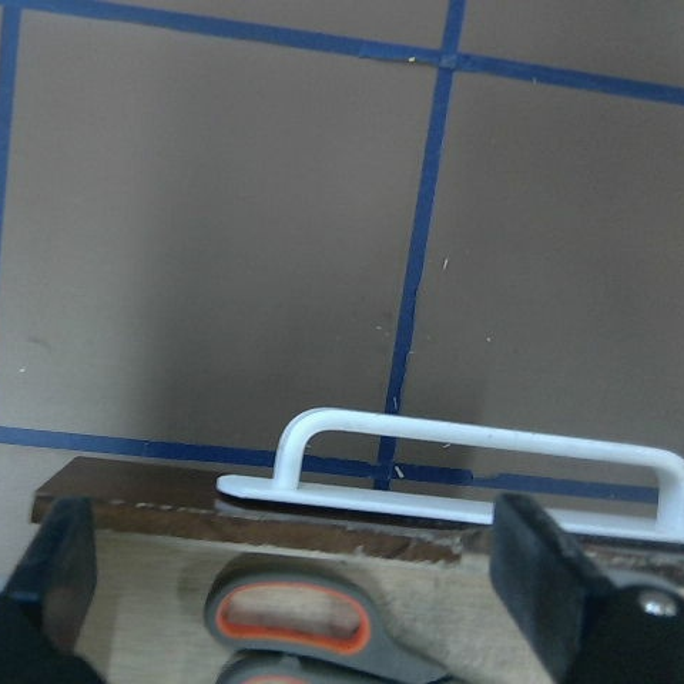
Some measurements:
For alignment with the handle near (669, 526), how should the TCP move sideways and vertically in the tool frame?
6.0 inches to the right / 2.2 inches down
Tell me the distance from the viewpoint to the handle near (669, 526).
around 10.3 inches
